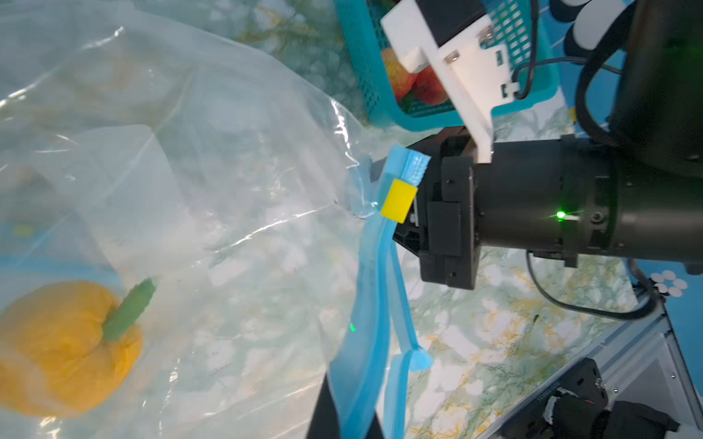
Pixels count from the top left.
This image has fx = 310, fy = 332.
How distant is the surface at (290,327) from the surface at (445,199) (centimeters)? 26.6 cm.
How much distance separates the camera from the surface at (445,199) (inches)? 5.8 in.
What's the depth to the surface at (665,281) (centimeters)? 59.3 cm.
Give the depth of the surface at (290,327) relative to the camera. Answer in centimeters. 35.4 cm.
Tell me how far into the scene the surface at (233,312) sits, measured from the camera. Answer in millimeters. 333 mm.
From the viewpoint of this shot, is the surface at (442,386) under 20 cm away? No.
